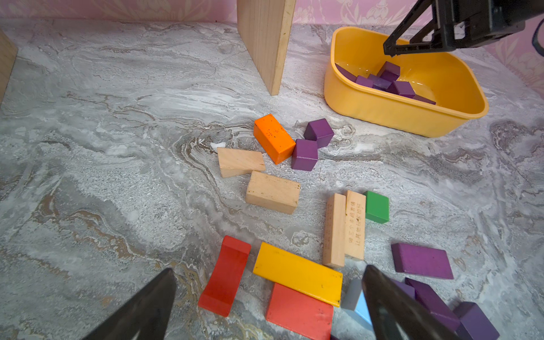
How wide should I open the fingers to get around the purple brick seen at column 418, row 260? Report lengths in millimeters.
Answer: 30mm
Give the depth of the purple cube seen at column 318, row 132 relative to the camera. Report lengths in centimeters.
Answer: 26.8cm
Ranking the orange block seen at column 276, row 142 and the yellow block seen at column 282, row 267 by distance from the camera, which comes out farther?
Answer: the orange block
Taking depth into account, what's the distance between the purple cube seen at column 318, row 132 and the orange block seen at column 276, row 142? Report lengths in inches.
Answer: 2.5in
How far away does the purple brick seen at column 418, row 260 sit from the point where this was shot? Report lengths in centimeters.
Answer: 21.8cm
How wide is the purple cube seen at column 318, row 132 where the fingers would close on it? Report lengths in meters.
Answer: 0.040m
